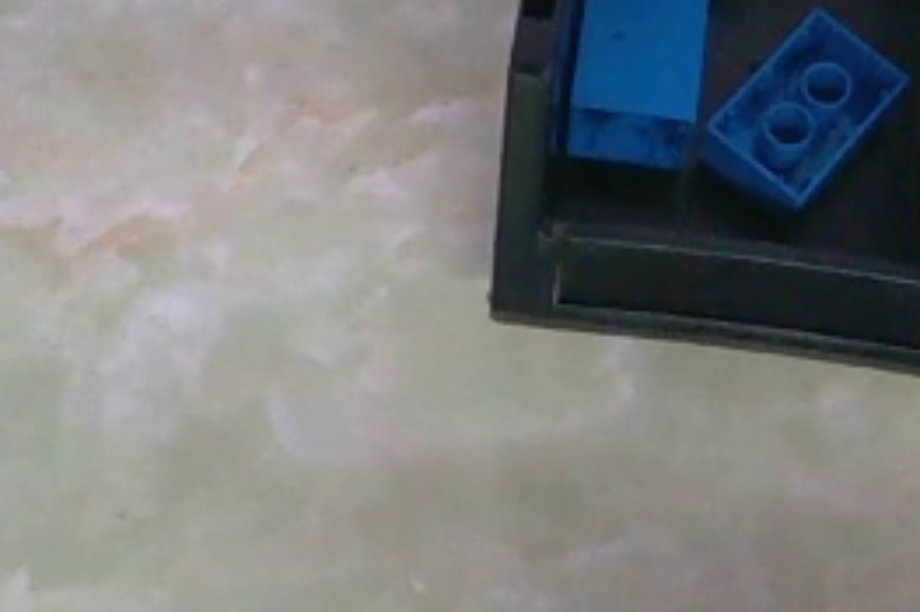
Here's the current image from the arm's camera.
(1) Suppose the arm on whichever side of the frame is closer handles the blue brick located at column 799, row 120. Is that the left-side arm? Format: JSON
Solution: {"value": "no"}
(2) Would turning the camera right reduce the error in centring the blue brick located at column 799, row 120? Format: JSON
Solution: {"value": "yes"}
